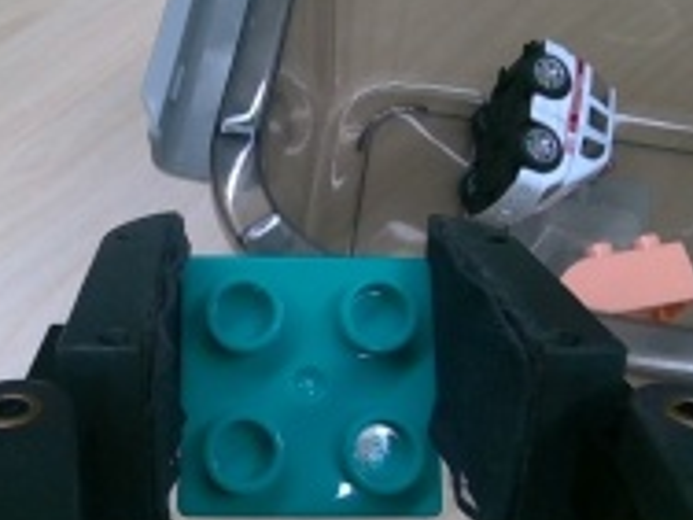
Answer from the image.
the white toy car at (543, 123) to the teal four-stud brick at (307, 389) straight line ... 19.0 cm
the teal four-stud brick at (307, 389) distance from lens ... 10.5 cm
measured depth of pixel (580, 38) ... 34.6 cm
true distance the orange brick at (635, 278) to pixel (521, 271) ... 18.7 cm
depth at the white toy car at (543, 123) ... 27.1 cm
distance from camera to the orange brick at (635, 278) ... 26.8 cm
